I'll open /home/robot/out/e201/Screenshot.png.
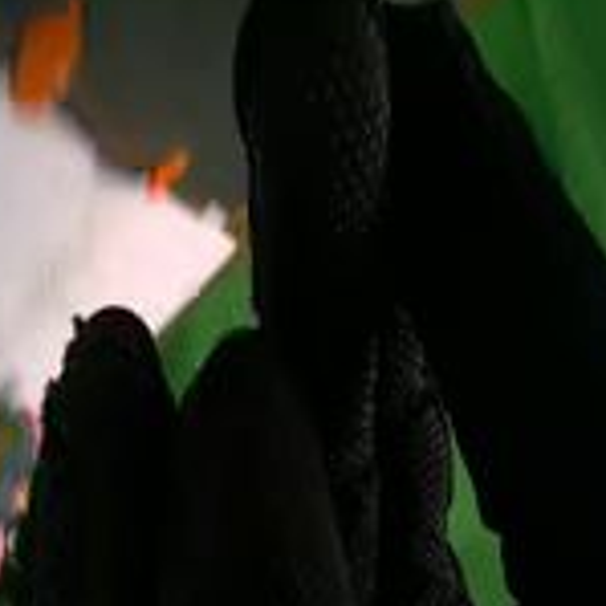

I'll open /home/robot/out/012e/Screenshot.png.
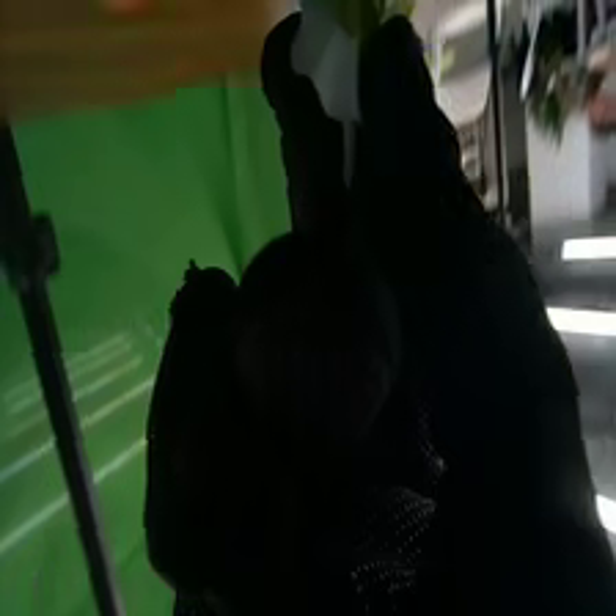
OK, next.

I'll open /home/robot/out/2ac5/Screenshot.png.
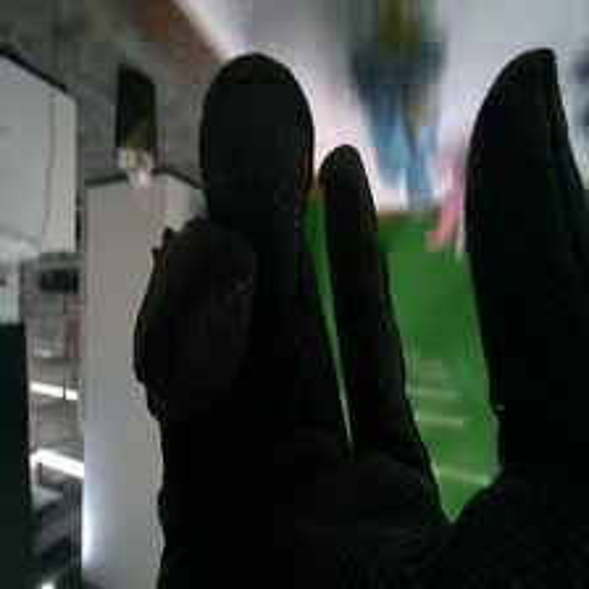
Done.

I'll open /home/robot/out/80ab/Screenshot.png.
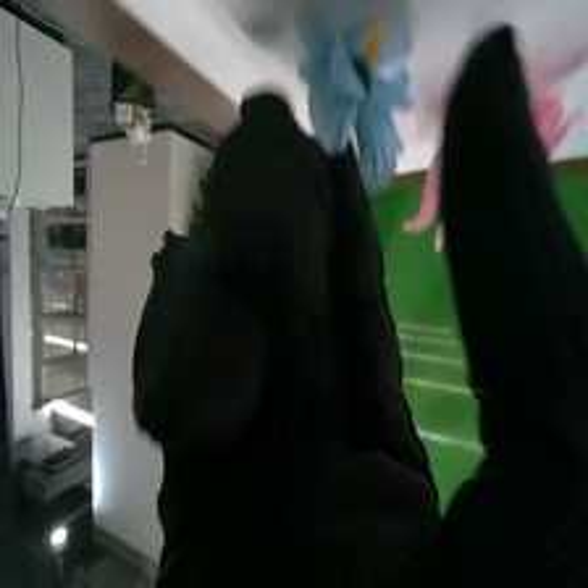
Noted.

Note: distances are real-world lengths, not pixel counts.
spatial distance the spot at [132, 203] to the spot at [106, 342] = 0.77 metres.
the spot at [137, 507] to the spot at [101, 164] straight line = 1.78 metres.
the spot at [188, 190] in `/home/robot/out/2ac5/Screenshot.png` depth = 2.72 metres.
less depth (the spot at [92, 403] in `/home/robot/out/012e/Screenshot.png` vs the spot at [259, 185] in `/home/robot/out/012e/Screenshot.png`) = The spot at [92, 403] in `/home/robot/out/012e/Screenshot.png`.
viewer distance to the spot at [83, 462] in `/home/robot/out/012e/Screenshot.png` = 0.29 metres.
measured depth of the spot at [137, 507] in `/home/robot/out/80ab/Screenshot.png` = 2.61 metres.
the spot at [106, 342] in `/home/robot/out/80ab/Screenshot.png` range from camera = 2.70 metres.
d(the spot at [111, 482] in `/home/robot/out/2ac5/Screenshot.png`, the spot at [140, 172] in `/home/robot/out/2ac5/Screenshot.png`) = 1.77 metres.
